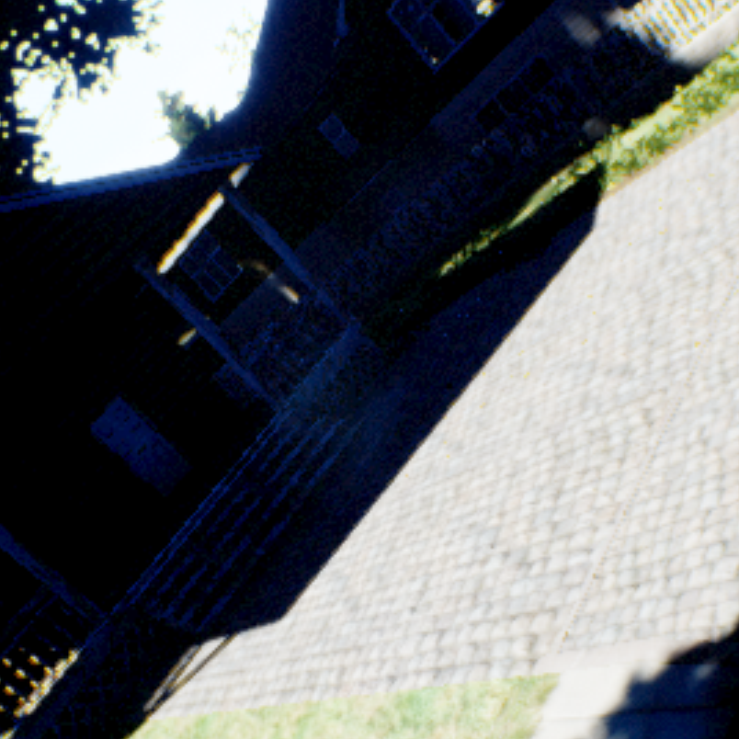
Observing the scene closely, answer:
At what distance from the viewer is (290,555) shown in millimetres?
12134

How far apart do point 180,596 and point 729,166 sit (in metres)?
9.17

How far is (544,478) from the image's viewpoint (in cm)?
795

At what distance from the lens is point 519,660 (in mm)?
5817

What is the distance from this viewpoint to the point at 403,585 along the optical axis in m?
8.33

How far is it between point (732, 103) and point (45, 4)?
107ft

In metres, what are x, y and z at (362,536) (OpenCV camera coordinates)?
(-0.08, 2.06, 10.47)

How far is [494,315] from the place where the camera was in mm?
14298

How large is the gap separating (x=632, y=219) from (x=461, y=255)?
8.71 m

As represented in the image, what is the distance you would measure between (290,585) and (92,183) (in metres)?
7.34

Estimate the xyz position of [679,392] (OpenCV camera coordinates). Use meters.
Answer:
(2.54, 0.24, 7.32)

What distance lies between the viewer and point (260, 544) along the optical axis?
14.0 m

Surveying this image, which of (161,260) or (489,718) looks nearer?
(489,718)

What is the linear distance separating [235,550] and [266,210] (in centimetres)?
2447

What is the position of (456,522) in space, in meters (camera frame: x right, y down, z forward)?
(0.86, 1.56, 8.64)

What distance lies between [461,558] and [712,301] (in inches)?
130

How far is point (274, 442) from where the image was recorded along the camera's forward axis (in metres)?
15.4

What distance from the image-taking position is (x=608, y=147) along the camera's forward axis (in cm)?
1804

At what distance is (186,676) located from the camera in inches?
443
